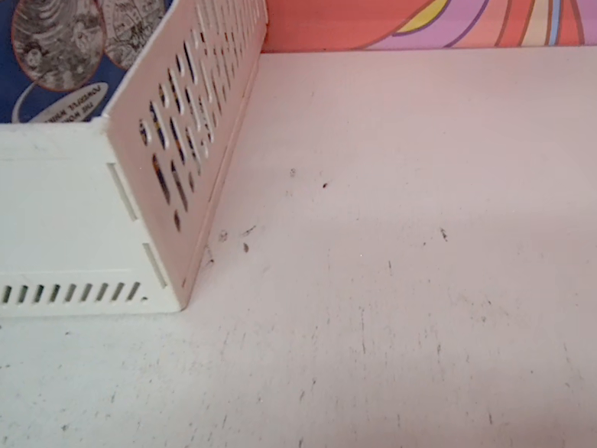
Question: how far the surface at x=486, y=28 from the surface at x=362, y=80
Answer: 13 centimeters

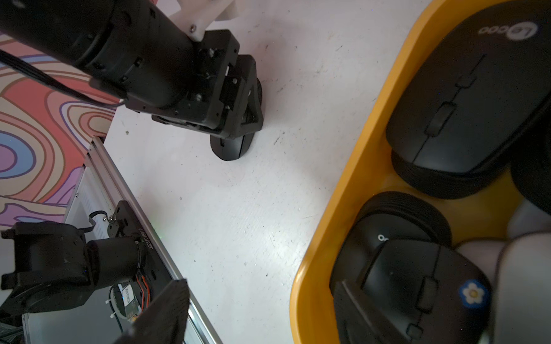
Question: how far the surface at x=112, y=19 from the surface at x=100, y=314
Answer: 46 centimeters

